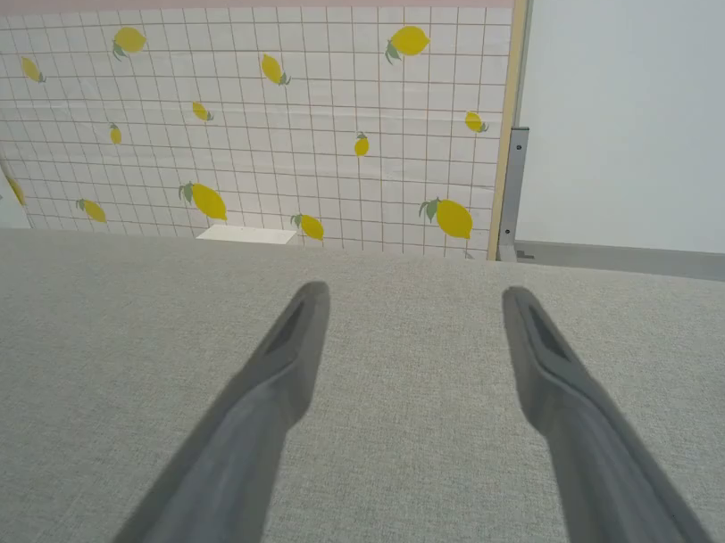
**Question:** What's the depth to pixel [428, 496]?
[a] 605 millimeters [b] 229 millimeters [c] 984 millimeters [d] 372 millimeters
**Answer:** b

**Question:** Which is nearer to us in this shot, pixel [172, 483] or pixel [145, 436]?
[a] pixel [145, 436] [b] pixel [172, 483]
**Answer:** b

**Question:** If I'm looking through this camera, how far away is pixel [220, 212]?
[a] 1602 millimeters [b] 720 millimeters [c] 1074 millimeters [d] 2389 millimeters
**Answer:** c

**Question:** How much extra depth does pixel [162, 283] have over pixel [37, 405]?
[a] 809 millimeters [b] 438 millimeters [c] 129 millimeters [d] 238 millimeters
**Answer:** c

